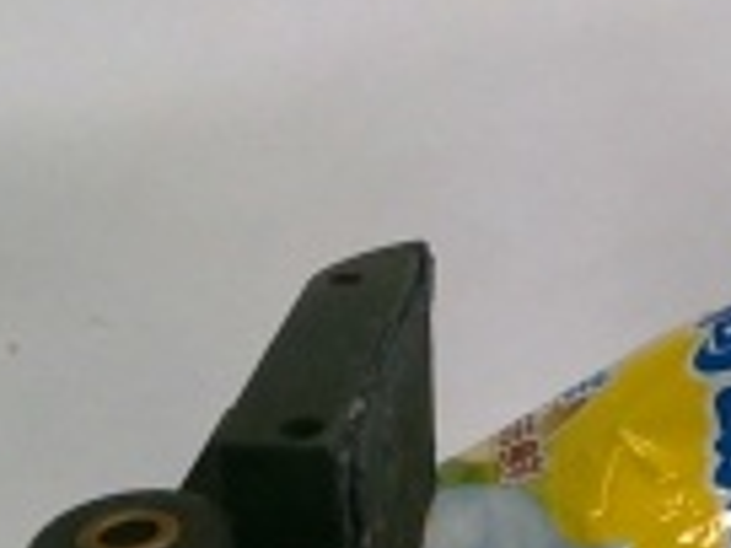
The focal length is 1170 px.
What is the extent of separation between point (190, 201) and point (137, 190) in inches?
0.48

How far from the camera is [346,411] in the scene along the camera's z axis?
80 millimetres

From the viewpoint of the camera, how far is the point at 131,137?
0.935 ft

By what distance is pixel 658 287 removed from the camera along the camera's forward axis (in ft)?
1.11

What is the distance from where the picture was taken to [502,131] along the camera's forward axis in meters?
0.34

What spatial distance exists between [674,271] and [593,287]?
34 mm

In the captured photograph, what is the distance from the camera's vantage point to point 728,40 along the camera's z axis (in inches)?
16.31

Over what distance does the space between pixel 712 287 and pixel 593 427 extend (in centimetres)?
18.9

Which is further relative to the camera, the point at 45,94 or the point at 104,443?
the point at 45,94

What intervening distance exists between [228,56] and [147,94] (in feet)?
0.09

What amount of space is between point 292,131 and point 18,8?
0.226 ft

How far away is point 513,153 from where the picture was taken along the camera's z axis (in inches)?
13.29

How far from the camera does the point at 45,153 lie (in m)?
0.27

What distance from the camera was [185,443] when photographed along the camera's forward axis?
0.25 metres

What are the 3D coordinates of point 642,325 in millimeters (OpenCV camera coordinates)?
(80, 15, 328)

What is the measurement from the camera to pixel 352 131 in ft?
1.03

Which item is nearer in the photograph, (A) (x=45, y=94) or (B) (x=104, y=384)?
(B) (x=104, y=384)

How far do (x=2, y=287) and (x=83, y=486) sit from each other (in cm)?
4.5

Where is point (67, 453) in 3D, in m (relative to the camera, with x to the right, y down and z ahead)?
(-0.058, 0.036, 0.242)

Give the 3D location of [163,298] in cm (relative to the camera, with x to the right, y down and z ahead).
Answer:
(-4.3, 0.6, 26.8)
